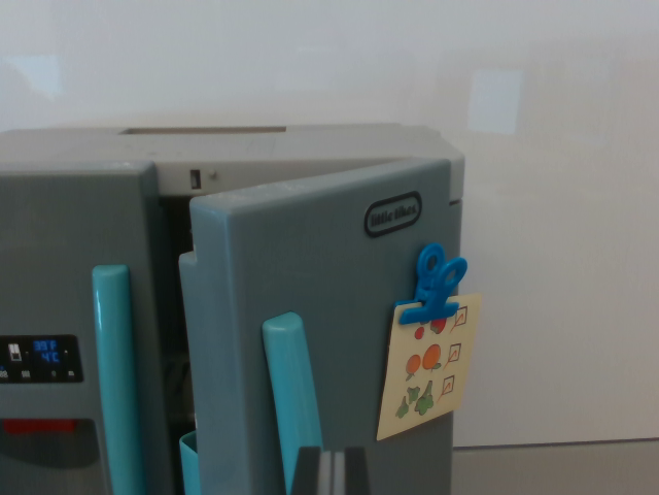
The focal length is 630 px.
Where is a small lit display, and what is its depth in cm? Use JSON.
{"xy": [41, 358], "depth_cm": 32.6}
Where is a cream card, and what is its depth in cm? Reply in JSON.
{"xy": [428, 366], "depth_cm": 35.5}
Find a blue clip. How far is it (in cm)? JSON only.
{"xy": [435, 284], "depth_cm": 33.5}
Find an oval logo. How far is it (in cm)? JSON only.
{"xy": [392, 215], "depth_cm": 31.0}
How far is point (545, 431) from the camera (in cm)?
65.5
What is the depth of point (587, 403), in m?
0.65
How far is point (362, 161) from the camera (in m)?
0.33
